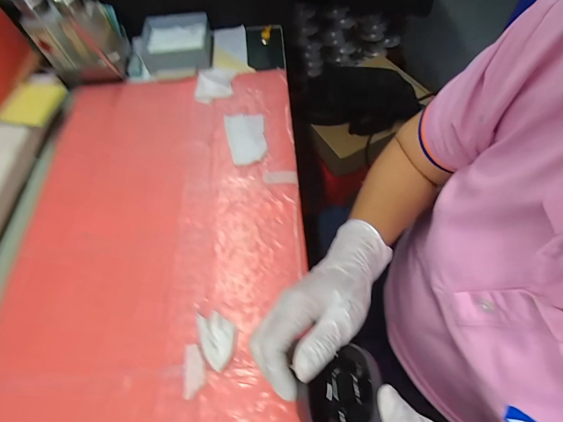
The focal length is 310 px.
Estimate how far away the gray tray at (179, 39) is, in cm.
55.2
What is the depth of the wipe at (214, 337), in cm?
31.2
